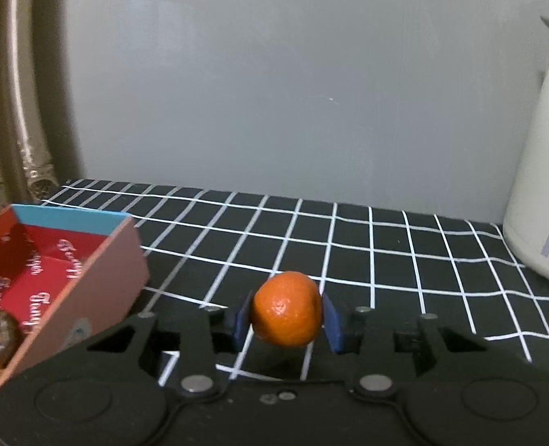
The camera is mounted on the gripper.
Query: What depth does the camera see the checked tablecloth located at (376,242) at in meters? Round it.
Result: 0.26 m
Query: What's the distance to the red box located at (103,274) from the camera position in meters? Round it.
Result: 0.15 m
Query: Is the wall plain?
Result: Yes, it's plain.
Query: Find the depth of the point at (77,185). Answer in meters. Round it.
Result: 0.38 m
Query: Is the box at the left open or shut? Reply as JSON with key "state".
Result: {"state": "open"}
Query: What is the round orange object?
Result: An orange or mandarin
